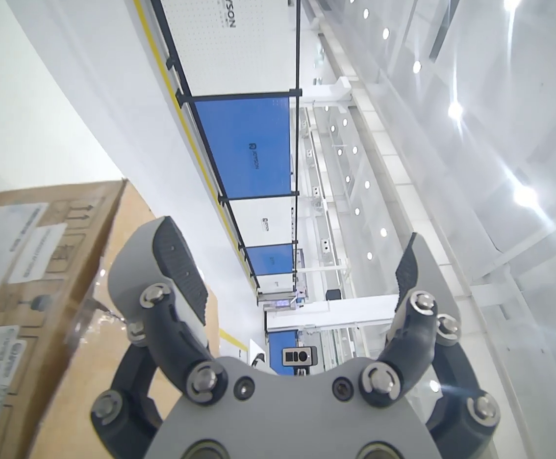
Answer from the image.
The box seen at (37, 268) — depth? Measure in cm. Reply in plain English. From where the picture was taken, the box seen at (37, 268) is about 16.9 cm away.
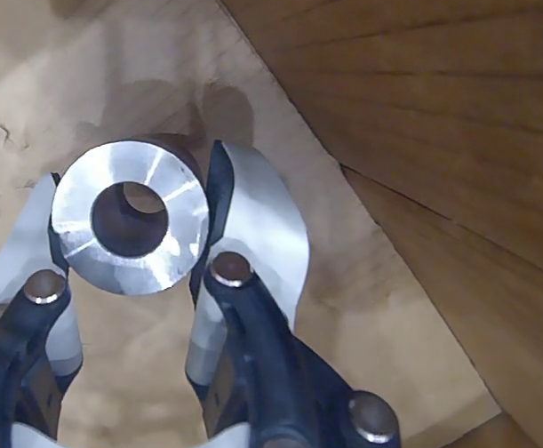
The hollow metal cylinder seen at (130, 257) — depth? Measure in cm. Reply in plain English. From where the picture was taken, the hollow metal cylinder seen at (130, 257) is about 10.0 cm away.
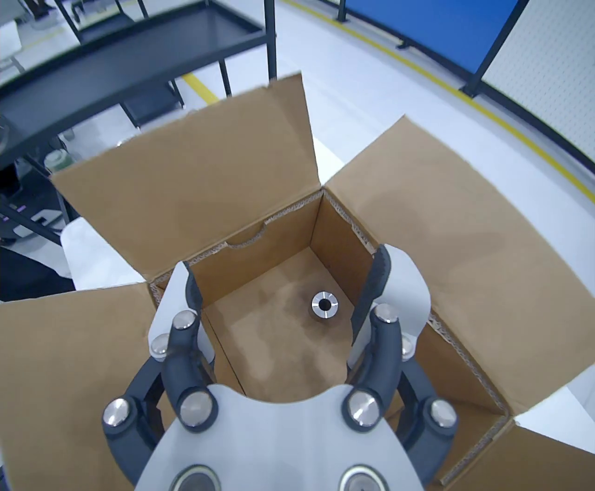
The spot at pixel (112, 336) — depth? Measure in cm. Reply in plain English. From where the picture was taken, the spot at pixel (112, 336) is about 18.4 cm away.
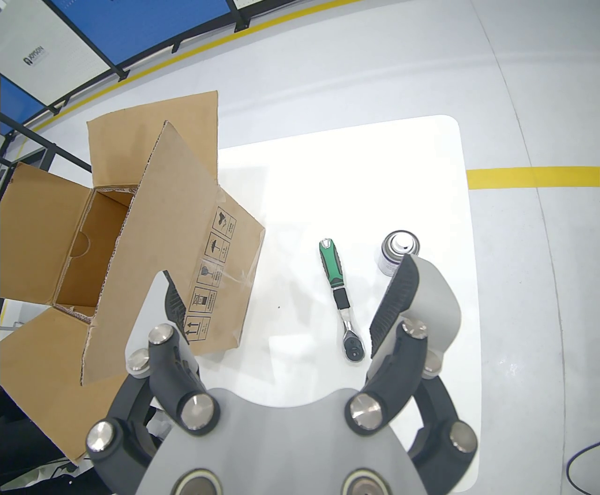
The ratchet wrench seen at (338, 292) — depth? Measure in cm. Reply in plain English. From where the picture was taken, the ratchet wrench seen at (338, 292) is about 36.4 cm away.
